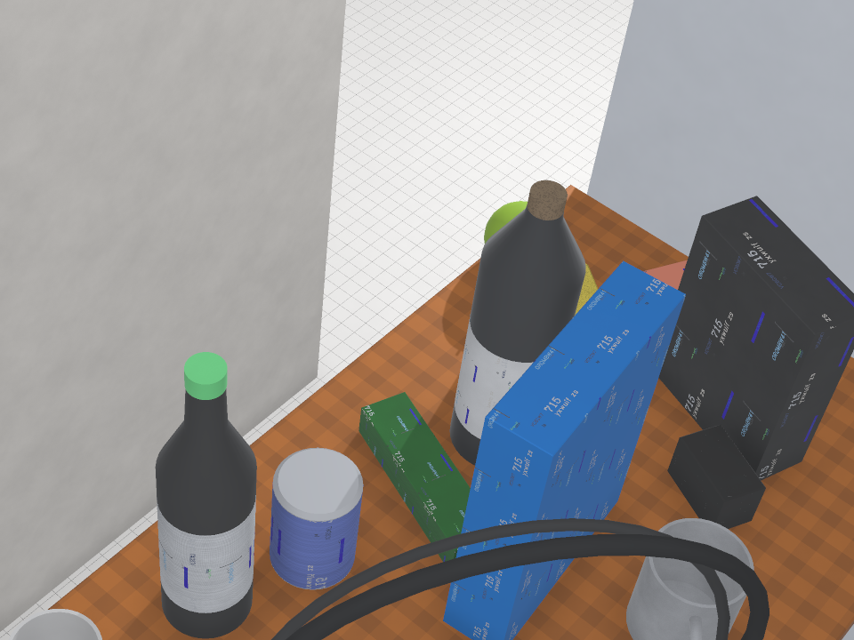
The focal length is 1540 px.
**Question:** Which one is more distant from the lens: the bottle at column 206, row 510 or the spot at column 711, row 372?
**Answer:** spot at column 711, row 372

**Question:** is the box at column 758, row 335 closer than 0.6 m to the camera
**Answer:** No

**Question:** Answer this for the image: the can at column 315, row 517 closer to the camera than the spot at column 390, row 140?
**Answer:** Yes

**Question:** Give me the range from the camera to the spot at column 340, row 514. I need it in metres. Number only.
**Answer:** 1.24

**Question:** how far between the bottle at column 206, row 510 and the can at column 315, row 517
I need it in metres. Number only.
**Answer:** 0.12

**Question:** Depth-wise, the spot at column 844, row 277 or the spot at column 699, row 573: which comes first?
**Answer:** spot at column 699, row 573

**Question:** Could you check if the spot at column 149, row 520 is closer to the camera than 3 m?
**Answer:** Yes

**Question:** i need the depth for the spot at column 417, row 424
I need it in metres. Number only.
**Answer:** 1.40

